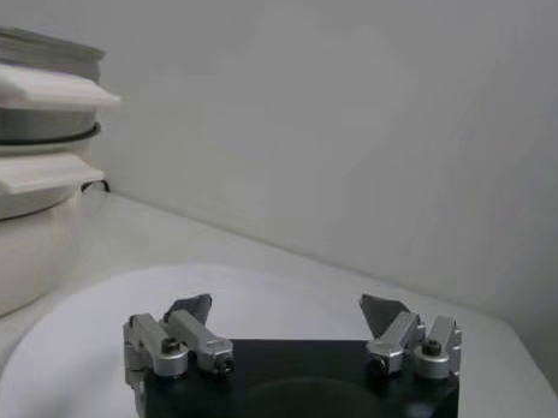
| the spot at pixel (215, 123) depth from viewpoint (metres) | 0.58 |
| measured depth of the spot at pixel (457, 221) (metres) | 0.53 |
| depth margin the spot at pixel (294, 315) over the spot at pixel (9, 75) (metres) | 0.18 |
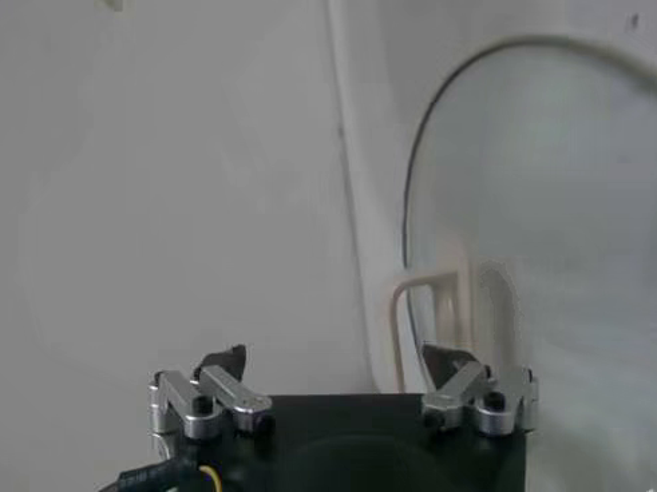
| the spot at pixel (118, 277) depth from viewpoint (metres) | 0.53 |
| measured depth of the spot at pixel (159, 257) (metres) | 0.53 |
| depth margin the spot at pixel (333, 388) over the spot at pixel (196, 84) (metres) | 0.09 |
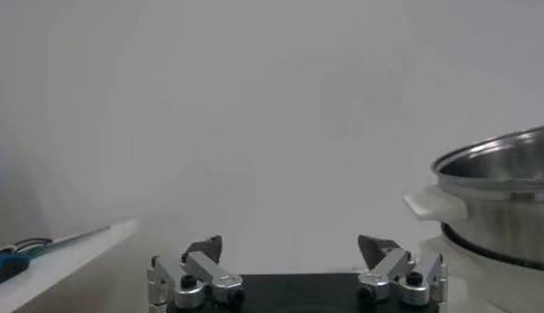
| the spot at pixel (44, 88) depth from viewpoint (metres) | 0.73 |
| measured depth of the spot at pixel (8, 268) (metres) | 0.42 |
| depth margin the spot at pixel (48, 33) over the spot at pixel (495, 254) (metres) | 0.43 |
